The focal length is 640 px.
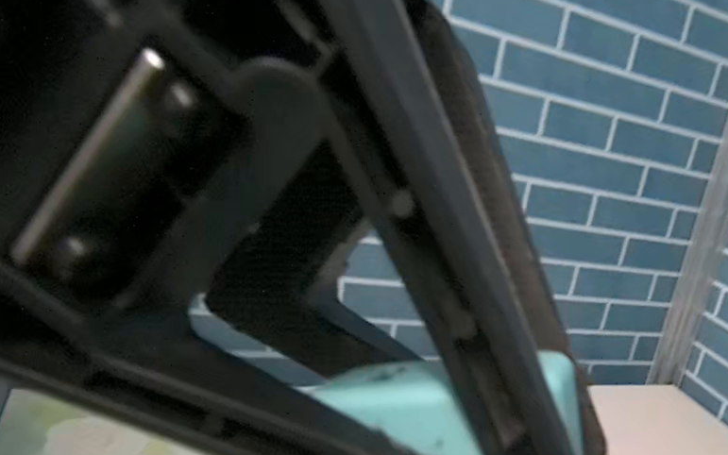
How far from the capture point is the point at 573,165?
0.70m

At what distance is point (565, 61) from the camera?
67.3 centimetres

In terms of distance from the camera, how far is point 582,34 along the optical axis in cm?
66.9

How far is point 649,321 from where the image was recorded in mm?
783

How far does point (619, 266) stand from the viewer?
2.458 ft

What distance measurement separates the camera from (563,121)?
68.6 cm

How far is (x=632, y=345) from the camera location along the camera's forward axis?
78.1 centimetres

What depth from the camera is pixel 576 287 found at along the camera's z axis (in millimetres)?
741

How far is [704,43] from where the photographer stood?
703 millimetres
